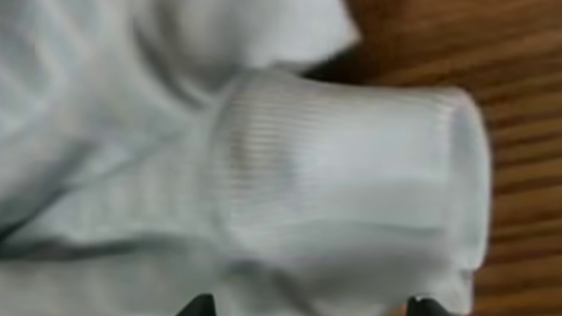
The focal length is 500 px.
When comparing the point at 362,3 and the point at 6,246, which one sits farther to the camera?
the point at 6,246

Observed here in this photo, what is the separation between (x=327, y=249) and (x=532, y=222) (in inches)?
1.68

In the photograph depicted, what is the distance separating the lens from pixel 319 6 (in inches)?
3.44

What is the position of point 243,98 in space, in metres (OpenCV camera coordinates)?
(-0.007, -0.012, 0.096)

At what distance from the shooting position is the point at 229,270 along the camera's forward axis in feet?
0.396

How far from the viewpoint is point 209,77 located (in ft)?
0.333

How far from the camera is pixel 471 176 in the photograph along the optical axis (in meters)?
0.090

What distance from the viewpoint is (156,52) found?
102 millimetres

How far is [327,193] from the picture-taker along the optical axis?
9.4cm

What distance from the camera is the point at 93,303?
0.430 feet

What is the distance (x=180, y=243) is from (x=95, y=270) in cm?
2.6

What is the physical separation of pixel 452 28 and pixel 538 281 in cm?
6.1

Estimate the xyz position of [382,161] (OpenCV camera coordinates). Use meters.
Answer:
(0.019, 0.001, 0.090)

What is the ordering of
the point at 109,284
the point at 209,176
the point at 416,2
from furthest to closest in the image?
1. the point at 109,284
2. the point at 209,176
3. the point at 416,2

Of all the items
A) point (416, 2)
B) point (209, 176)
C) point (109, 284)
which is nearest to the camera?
point (416, 2)

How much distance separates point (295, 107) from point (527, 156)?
0.046 meters

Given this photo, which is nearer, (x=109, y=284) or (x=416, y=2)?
(x=416, y=2)

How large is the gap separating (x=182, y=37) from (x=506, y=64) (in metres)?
0.061

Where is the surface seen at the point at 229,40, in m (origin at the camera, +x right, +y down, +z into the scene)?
(-0.010, -0.023, 0.096)

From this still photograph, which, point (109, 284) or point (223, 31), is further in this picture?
point (109, 284)

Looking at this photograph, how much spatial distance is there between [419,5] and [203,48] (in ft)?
0.139

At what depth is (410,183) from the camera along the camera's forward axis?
0.091m

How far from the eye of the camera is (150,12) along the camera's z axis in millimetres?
98
